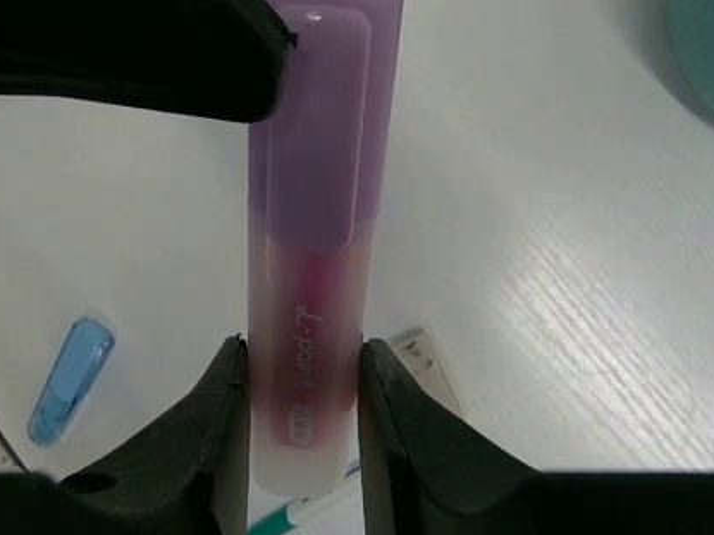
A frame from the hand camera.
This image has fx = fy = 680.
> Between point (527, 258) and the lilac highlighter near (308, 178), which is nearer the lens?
the lilac highlighter near (308, 178)
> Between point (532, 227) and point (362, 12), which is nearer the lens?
point (362, 12)
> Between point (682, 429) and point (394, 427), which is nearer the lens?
point (394, 427)
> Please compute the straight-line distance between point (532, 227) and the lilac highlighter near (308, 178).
~27.2 centimetres
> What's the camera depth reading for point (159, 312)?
~40.2 centimetres
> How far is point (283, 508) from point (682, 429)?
~21.7 centimetres
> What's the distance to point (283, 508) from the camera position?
~38.7 centimetres
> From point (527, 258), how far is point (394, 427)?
~28.3 centimetres
